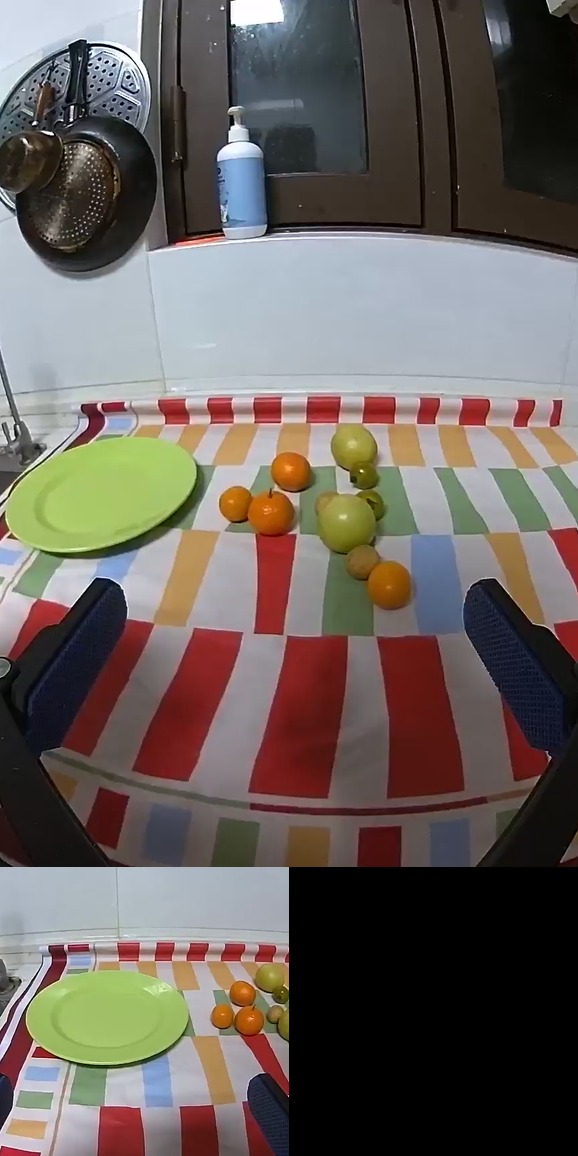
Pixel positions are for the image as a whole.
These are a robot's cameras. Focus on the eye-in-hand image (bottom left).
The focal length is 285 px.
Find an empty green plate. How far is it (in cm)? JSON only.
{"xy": [107, 1019], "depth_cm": 39.3}
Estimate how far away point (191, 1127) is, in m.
0.250
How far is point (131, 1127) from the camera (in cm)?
25.3
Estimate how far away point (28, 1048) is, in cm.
34.6
